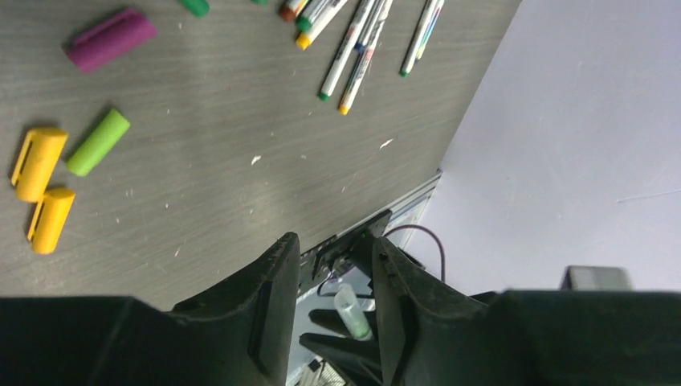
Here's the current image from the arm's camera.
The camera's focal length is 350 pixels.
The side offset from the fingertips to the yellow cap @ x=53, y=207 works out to 6.2 inches to the left.
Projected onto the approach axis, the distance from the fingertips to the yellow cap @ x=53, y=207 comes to 1.4 inches.
